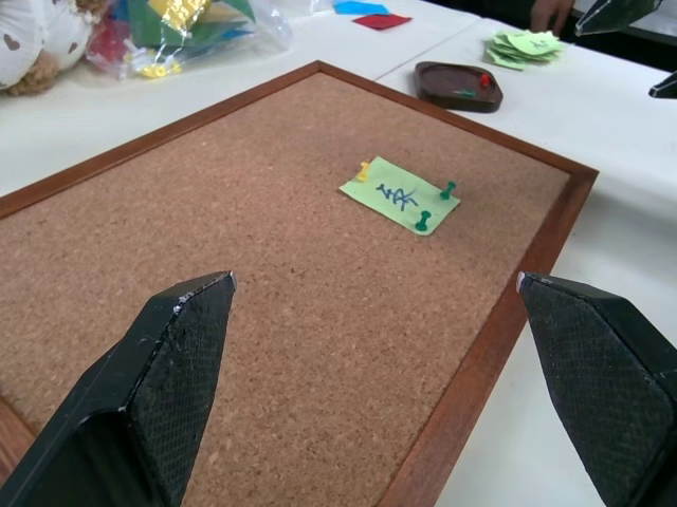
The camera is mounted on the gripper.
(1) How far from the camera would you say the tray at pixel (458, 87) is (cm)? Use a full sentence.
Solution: Along the camera's viewing axis, the tray at pixel (458, 87) is 43.5 centimetres out.
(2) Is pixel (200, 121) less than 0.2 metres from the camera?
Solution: no
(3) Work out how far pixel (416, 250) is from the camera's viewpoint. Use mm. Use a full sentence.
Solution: The camera is separated from pixel (416, 250) by 260 millimetres.
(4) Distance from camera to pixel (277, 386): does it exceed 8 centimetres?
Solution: yes
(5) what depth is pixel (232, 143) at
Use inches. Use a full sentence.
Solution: Relative to the camera, pixel (232, 143) sits at a depth of 12.7 inches.
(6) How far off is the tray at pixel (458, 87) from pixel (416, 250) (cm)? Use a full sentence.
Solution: Between pixel (416, 250) and the tray at pixel (458, 87), the distance is 25.9 centimetres.
